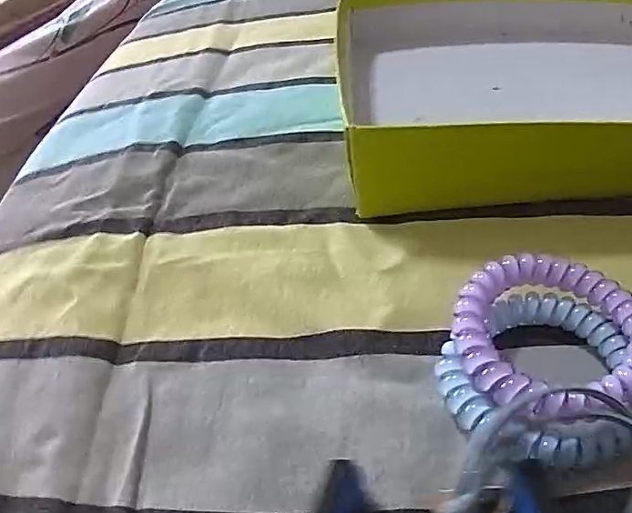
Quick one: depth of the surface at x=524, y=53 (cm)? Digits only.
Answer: 25.7
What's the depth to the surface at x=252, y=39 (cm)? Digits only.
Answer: 31.5
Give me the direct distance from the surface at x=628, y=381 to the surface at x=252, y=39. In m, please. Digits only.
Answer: 0.280
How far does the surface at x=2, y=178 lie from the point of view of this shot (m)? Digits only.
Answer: 0.565
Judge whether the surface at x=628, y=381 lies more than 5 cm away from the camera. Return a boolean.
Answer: True
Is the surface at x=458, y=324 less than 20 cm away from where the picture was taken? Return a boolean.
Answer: True
